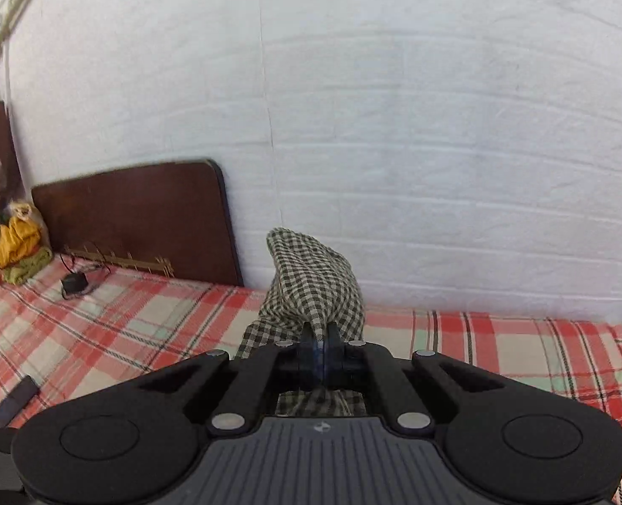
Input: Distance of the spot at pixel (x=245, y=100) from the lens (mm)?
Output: 415
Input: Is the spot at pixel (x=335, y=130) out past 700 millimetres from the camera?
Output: No.
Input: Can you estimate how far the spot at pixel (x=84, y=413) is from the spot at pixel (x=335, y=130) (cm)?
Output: 40.5
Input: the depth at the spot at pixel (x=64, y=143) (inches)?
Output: 23.1
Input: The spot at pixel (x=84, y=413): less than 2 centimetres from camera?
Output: No.
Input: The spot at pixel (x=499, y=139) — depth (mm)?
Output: 322
